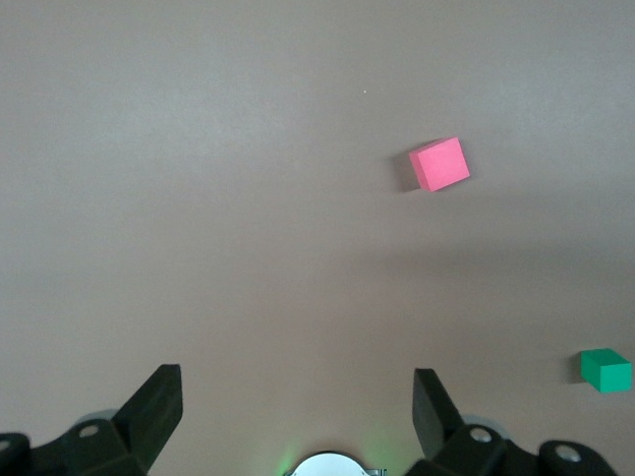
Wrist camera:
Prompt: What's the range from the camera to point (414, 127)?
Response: Depth: 601mm.

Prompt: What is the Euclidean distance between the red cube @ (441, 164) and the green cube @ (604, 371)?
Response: approx 440mm

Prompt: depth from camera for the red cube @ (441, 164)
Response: I'd say 554mm.

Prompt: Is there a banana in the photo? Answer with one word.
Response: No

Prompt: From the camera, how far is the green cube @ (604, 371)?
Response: Maybe 626mm.

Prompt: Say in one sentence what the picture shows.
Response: A pink cube and a green cube rest on a plain grey surface, with black gripper fingers at the bottom of the view.

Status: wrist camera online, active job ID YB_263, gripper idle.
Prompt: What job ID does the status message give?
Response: YB_263

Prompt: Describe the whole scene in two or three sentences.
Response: A plain greyish surface fills most of the view, with a pink cube in the upper right and a green cube at the lower right edge. Two black gripper fingers reach in from the bottom. Between them is a bright white rounded shape with a faint green glow around it.

